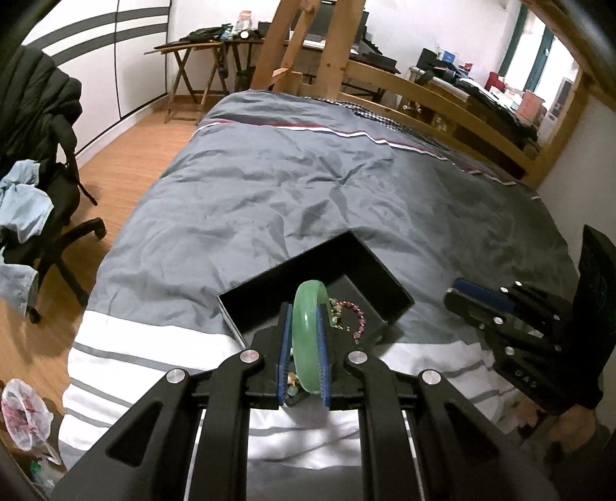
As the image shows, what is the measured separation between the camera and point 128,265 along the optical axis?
238mm

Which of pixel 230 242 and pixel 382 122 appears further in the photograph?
pixel 382 122

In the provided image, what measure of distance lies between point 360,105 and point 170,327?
3.043 ft

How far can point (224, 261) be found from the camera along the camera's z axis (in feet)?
0.919

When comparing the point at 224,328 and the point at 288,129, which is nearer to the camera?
the point at 224,328

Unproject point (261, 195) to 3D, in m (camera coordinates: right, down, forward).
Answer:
(-0.067, -0.092, 0.350)

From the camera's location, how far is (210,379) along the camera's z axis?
0.225ft

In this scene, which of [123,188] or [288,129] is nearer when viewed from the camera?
[288,129]

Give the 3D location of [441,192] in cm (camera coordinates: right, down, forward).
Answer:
(32.6, -15.4, 49.4)

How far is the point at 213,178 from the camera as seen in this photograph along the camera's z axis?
0.366 m

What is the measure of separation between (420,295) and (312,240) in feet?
0.580

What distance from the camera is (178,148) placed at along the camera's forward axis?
4.332ft

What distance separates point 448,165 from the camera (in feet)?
1.790

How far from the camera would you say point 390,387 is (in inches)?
2.39

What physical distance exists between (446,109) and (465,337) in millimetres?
858

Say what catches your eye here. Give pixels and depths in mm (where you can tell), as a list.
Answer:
- grey duvet (292, 185): 392 mm
- green jade bangle (305, 335)
- open black jewelry box (362, 265): 292 mm
- plastic bag (23, 416)

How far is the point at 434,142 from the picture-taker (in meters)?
0.753

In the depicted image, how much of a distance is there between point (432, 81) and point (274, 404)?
5.263ft
